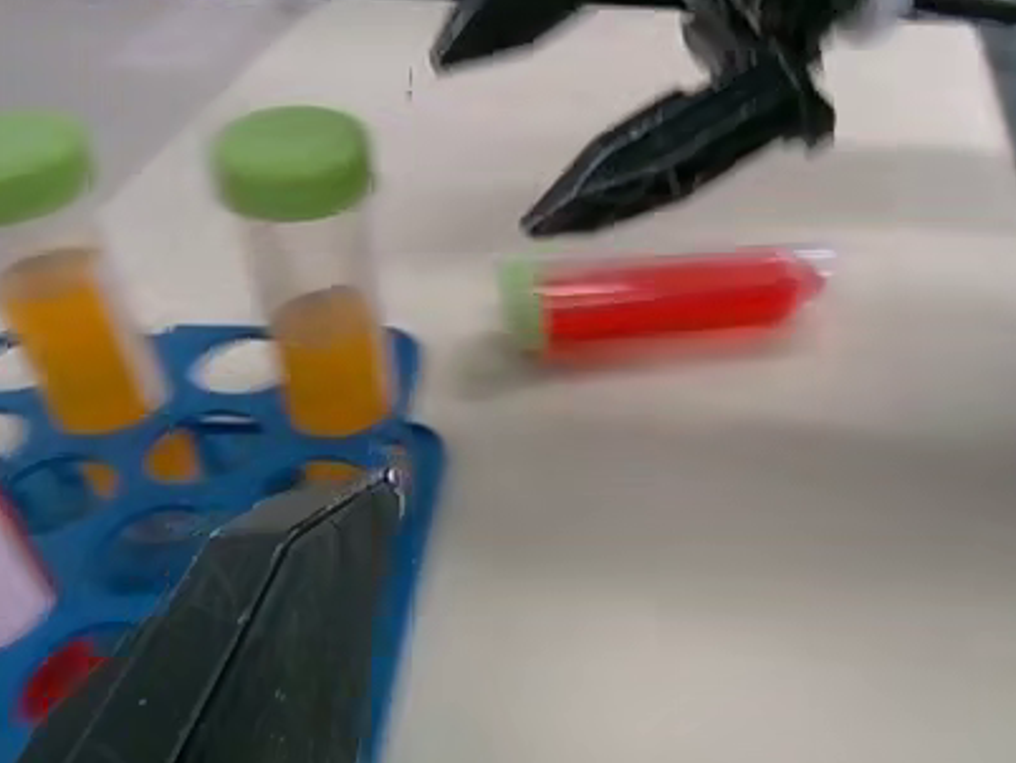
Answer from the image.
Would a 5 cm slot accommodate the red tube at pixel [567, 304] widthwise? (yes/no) Yes
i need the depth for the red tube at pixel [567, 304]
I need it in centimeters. It's 33.2 cm away.
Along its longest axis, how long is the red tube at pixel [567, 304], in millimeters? 108 mm end to end.
